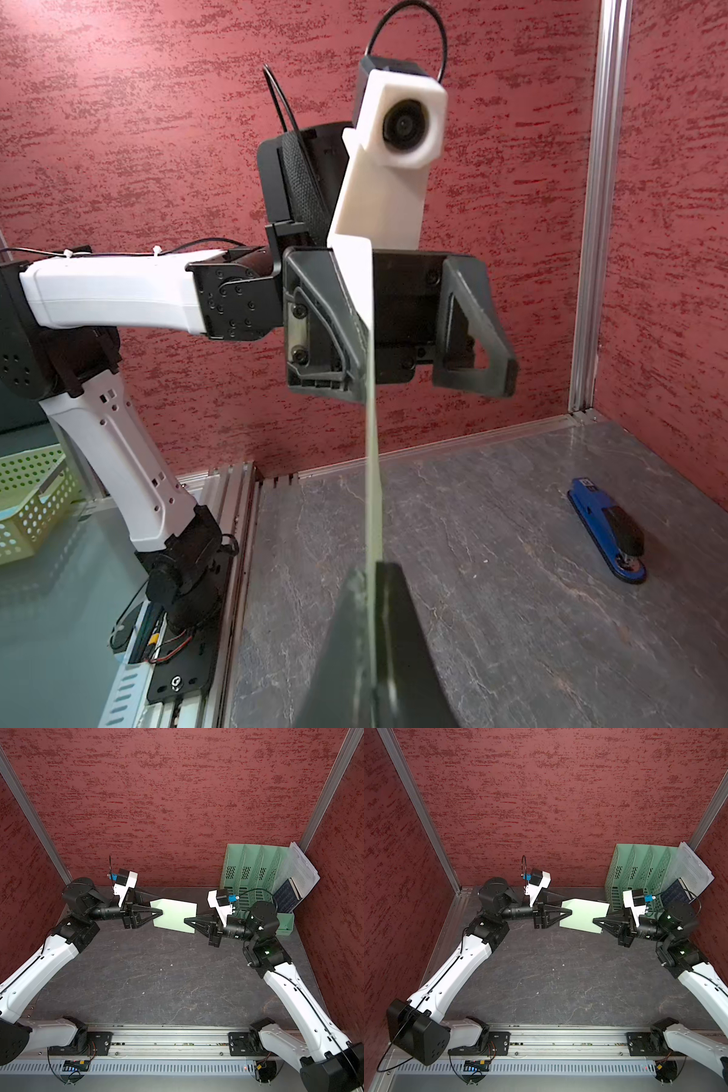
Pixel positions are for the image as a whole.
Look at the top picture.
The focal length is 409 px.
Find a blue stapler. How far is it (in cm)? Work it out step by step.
Position in the image: (610, 529)
Opposite edges: (592, 540), (630, 517)
Span in pixels = √((630 - 592)² + (540 - 517)²) = 44 px
Physical span ≈ 6.1 cm
Distance from the camera = focal length × physical span / span in pixels = 409 × 6.1 / 44 = 56.7 cm
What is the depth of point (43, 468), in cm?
81.7
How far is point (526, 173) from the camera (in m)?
0.732
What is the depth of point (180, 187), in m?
0.648
